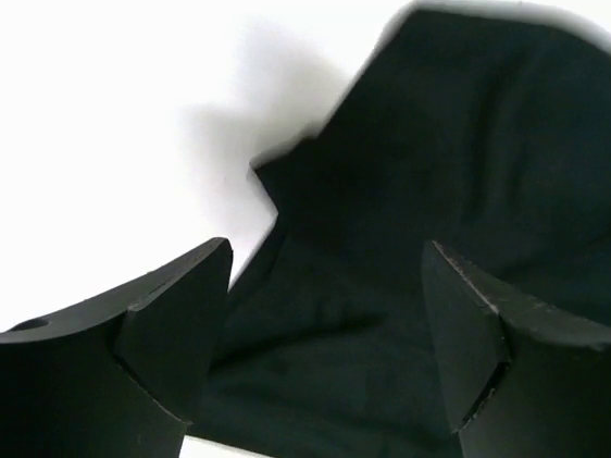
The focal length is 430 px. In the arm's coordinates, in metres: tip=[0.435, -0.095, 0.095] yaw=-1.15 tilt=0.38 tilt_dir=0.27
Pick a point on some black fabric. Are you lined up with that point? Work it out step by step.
Black fabric: pixel (489, 144)
Going straight down, the gripper lands at: (321, 156)
Offset right in the image ~ 0.085 m
Offset up in the image ~ 0.007 m
Image right, in the arm's axes = (cos(yaw), sin(yaw)) = (cos(-1.15), sin(-1.15)) = (0.408, -0.913)
Image up, in the arm's axes = (-sin(yaw), cos(yaw)) = (0.913, 0.408)
Move = offset right * image right + offset up * image up = 0.085 * (0.408, -0.913) + 0.007 * (0.913, 0.408) = (0.041, -0.075) m
Goal = tip + move = (0.435, -0.095) + (0.041, -0.075) = (0.476, -0.170) m
Distance to move = sqrt(0.041**2 + (-0.075)**2) = 0.085 m
Lined up (within 0.02 m)? 0.085 >= 0.02, so no
